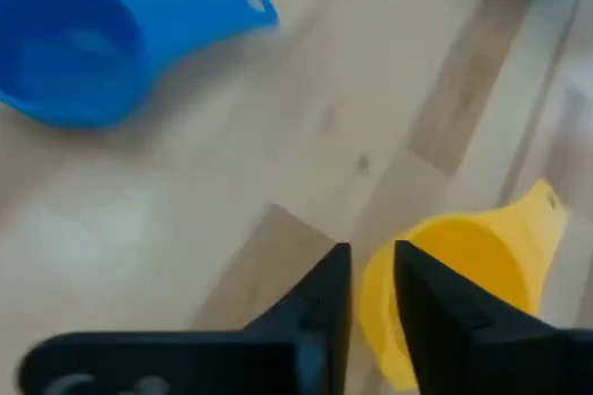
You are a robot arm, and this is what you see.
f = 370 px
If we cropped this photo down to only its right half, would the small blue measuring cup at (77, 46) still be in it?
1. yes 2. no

2. no

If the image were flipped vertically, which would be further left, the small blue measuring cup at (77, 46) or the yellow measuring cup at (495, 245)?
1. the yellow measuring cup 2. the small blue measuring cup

2. the small blue measuring cup

